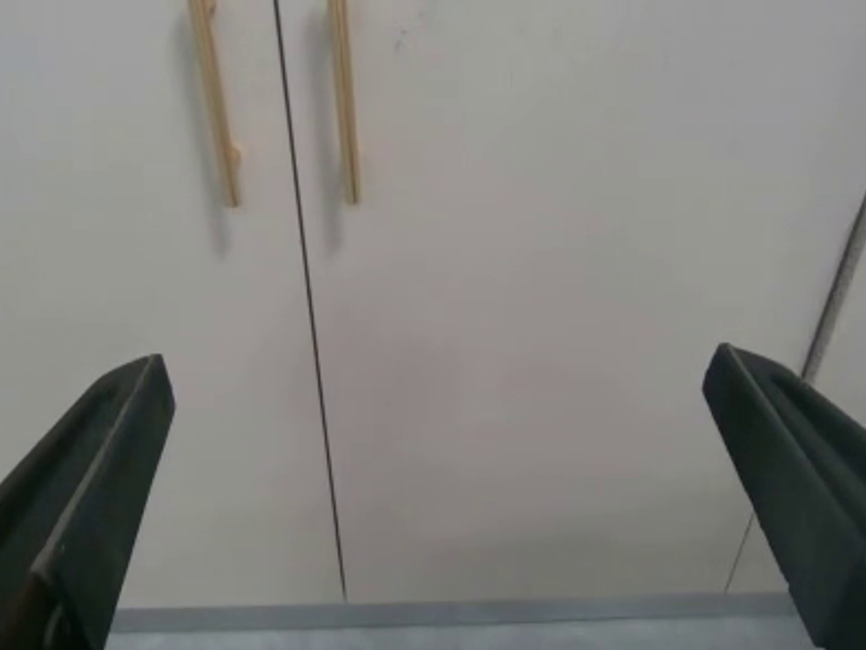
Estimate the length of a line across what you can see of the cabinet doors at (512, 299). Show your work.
Actual size ≈ 38.9 cm
Edge pixels: (314, 299), (822, 299)
Size in pixels = 822 - 314 = 508 px
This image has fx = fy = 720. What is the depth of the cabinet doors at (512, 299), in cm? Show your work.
Distance = focal length × actual size / size in pixels = 720 × 38.9 / 508 = 55.1 cm
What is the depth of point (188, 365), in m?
0.58
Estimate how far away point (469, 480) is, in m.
0.66
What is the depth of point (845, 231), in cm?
51.7
